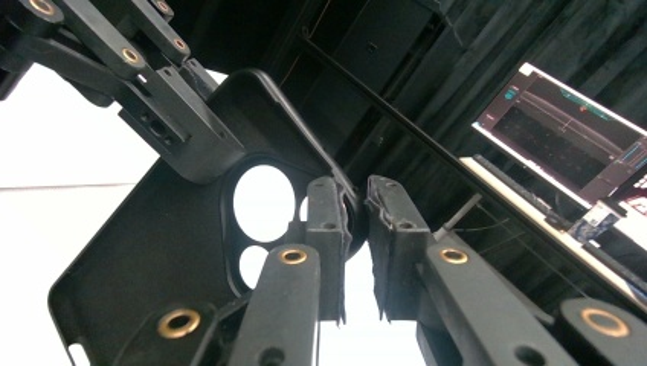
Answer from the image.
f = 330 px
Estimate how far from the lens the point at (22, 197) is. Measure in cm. I'd estimate 24.7 centimetres.
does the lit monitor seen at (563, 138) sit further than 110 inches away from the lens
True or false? False
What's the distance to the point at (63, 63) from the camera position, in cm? Depth: 9.2 centimetres.
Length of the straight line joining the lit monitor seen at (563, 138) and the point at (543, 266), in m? Around 0.718 metres, point to point.
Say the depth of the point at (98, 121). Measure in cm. That's 35.9 centimetres.
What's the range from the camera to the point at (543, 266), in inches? Close to 67.6 inches.
